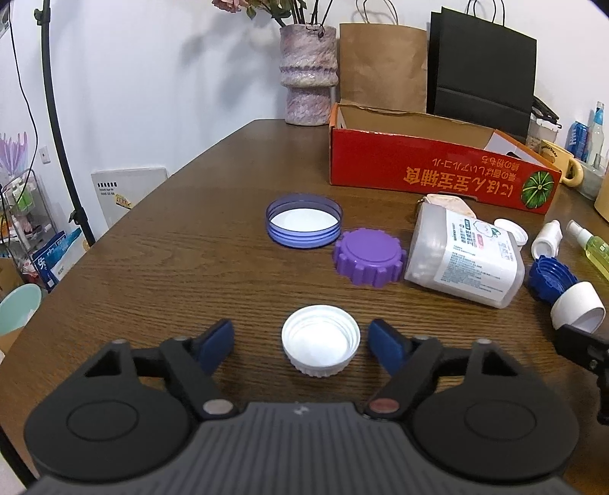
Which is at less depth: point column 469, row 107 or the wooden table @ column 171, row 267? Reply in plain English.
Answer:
Between point column 469, row 107 and the wooden table @ column 171, row 267, the one closer to the camera is the wooden table @ column 171, row 267.
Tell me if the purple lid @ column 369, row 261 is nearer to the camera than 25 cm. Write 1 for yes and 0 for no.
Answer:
1
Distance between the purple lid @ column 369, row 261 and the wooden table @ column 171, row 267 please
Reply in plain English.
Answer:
As the crow flies, the purple lid @ column 369, row 261 to the wooden table @ column 171, row 267 is 15.3 cm.
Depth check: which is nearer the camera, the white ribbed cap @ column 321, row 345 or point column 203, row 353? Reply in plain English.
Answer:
Measured from the camera, the closer of the white ribbed cap @ column 321, row 345 and point column 203, row 353 is point column 203, row 353.
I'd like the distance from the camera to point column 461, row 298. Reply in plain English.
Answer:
In camera coordinates, point column 461, row 298 has a depth of 18.2 cm.
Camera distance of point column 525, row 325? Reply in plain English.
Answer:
Along the camera's viewing axis, point column 525, row 325 is 15.7 cm out.
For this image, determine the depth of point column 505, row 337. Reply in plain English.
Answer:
Point column 505, row 337 has a depth from the camera of 15.1 cm.
